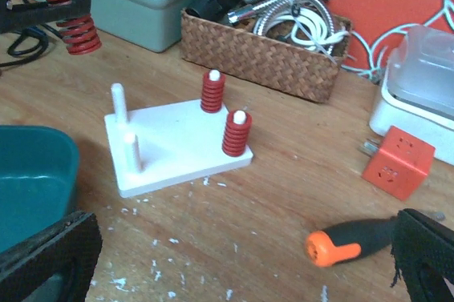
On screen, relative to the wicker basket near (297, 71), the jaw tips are lower.
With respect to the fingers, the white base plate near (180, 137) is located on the left.
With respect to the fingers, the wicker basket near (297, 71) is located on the right.
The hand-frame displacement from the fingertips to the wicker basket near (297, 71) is 7.5 cm right, 7.7 cm down and 38.1 cm forward.
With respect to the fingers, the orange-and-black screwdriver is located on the right.
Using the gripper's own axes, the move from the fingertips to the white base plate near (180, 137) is 8.5 cm left, 12.6 cm down and 26.7 cm forward.
